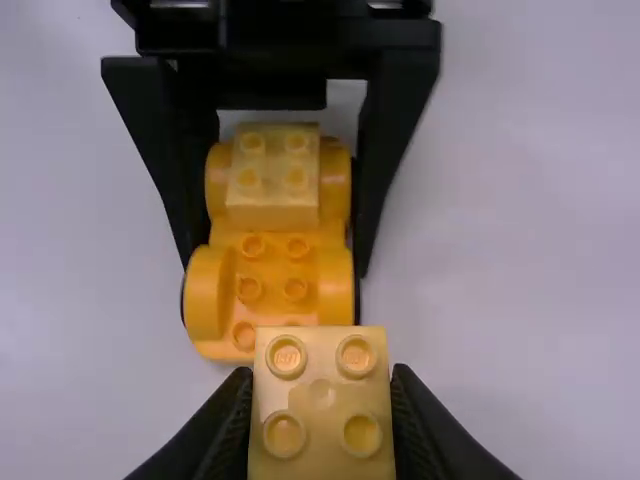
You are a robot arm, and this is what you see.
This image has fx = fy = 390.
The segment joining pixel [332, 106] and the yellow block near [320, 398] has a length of 6.2 in.
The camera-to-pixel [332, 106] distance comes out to 8.0 in.
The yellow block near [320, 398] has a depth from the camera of 3.4 in.
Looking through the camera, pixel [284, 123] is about 5.9 in away.
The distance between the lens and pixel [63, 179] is 7.3 in.
